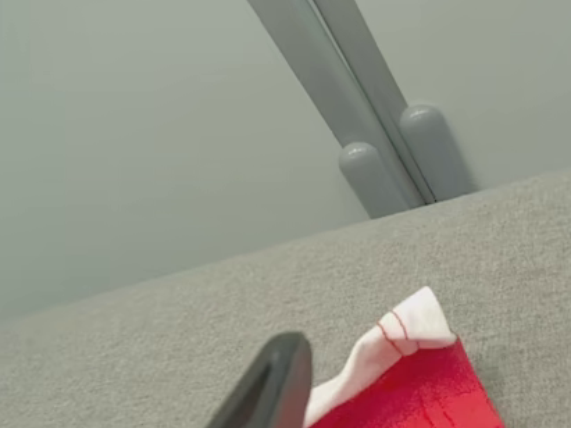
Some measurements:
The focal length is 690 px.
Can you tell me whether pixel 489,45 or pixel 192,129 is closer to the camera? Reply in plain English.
Pixel 489,45 is closer.
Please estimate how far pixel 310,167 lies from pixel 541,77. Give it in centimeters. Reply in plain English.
Approximately 21.2 centimeters.
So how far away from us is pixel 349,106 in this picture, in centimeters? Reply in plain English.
Approximately 57.6 centimeters.
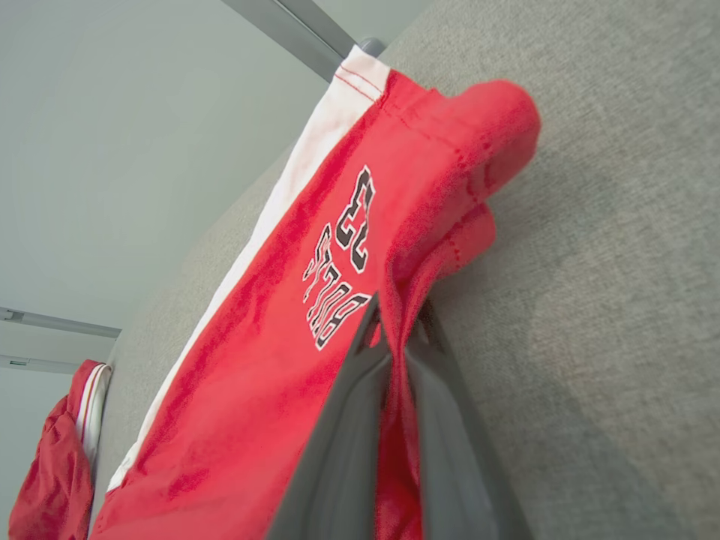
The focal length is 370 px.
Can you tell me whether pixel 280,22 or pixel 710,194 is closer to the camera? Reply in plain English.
Pixel 710,194 is closer.
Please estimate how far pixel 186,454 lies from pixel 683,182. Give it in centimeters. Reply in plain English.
Approximately 22.5 centimeters.
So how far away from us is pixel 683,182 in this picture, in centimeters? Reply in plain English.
Approximately 8.4 centimeters.
